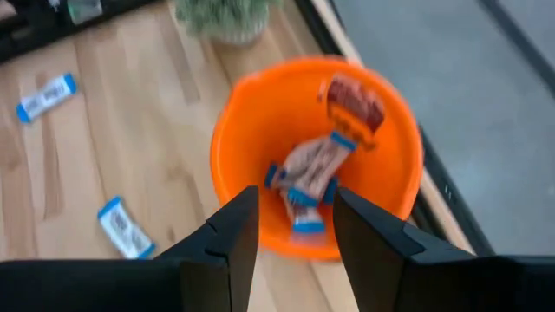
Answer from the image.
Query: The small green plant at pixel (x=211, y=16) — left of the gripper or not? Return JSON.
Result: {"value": true}
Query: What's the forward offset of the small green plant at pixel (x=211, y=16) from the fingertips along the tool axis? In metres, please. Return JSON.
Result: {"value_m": 0.277}
